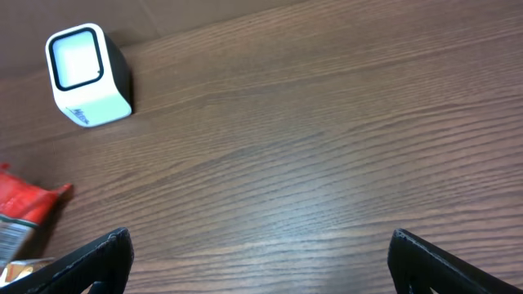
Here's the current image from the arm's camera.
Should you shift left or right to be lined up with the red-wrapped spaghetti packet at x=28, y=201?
left

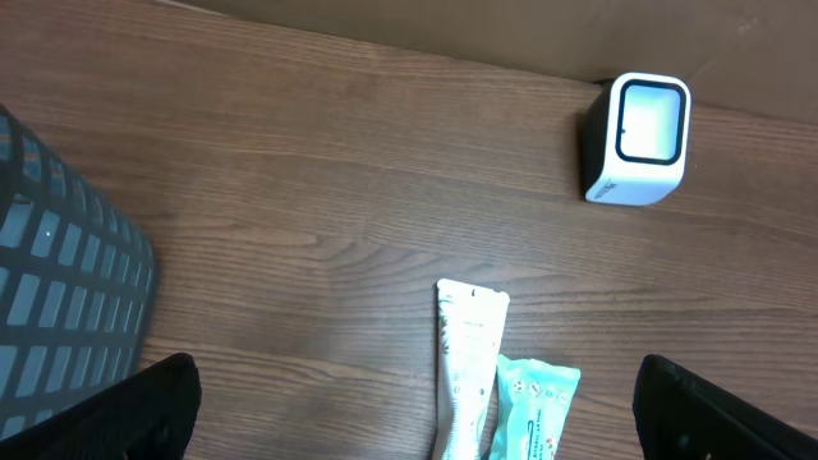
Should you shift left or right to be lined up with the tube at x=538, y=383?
right

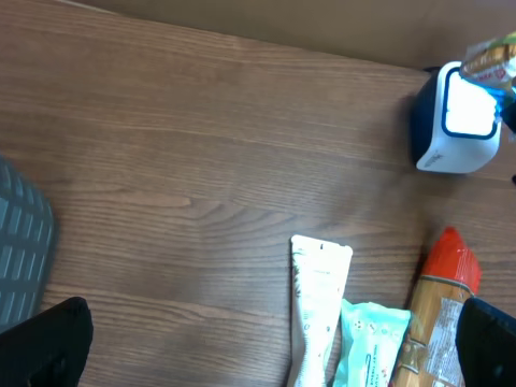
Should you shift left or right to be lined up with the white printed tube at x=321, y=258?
right

